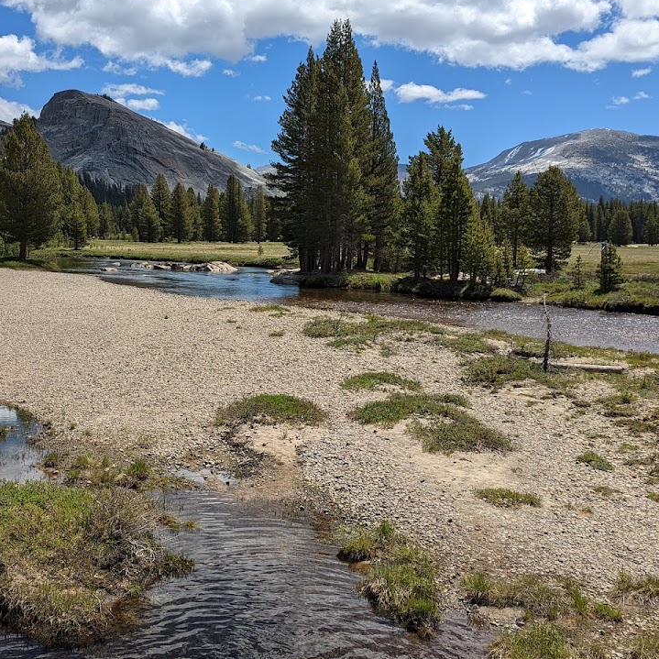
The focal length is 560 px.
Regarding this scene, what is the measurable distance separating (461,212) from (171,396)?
4393cm

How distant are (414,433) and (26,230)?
7023 cm

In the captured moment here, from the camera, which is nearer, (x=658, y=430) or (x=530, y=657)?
(x=530, y=657)

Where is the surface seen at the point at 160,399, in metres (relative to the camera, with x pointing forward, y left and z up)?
(20.86, 6.30, -2.60)

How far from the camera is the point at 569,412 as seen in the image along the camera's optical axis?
66.7ft

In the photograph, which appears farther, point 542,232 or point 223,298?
point 542,232

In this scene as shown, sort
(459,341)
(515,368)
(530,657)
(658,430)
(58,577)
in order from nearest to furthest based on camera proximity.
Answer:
(530,657) < (58,577) < (658,430) < (515,368) < (459,341)

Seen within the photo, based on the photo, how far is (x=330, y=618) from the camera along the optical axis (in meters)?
9.58

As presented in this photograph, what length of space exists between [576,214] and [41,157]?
70.4 meters

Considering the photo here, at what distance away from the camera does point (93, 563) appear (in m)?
10.6

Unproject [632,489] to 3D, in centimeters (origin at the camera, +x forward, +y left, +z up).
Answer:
(1419, -783, -413)

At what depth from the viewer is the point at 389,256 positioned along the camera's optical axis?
250ft

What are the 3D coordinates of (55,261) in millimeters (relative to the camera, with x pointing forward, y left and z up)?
(79759, 38977, 9662)

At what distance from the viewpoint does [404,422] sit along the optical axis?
19.0 meters

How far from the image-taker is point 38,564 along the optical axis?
33.8ft

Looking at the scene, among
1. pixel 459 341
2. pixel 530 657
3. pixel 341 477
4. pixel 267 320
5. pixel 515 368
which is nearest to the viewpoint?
pixel 530 657

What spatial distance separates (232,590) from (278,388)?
1253 cm

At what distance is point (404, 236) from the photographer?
211ft

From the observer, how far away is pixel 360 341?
31568 mm

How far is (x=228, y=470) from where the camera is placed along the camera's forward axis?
50.8 ft

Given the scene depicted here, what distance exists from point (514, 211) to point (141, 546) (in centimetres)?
6890

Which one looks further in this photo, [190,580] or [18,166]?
[18,166]

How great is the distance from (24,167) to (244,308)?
1844 inches
